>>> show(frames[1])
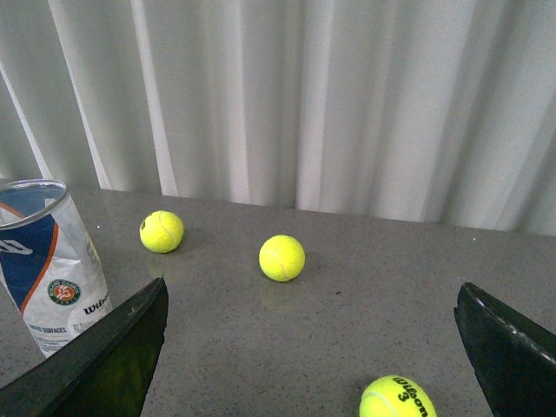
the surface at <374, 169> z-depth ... 66.9 cm
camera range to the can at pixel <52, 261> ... 29.0 cm
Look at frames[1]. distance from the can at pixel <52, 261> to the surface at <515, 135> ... 66.8 cm
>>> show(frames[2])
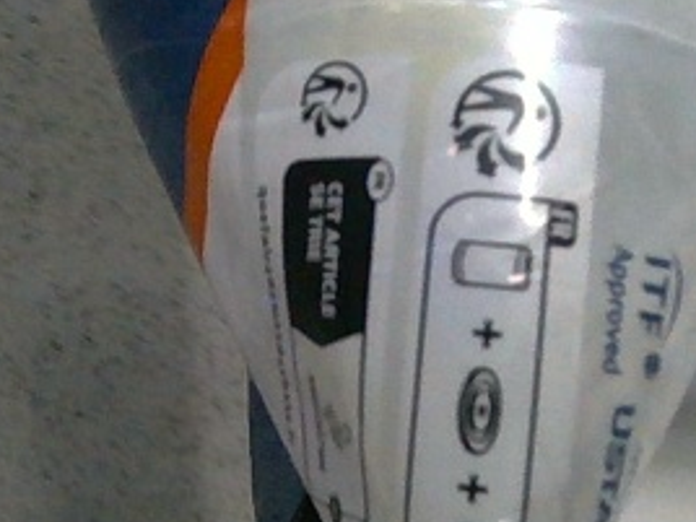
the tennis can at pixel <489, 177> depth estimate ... 6.2 cm
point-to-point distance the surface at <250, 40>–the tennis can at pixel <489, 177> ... 1.8 cm
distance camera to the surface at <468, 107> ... 6.3 cm
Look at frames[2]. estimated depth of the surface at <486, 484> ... 6.2 cm
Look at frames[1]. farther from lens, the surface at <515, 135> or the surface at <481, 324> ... the surface at <515, 135>
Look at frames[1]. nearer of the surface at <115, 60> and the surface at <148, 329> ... the surface at <148, 329>
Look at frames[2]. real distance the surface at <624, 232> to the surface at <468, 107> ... 1.2 cm
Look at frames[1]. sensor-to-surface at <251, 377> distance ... 38.0 cm
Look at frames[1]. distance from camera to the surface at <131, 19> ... 55.9 cm
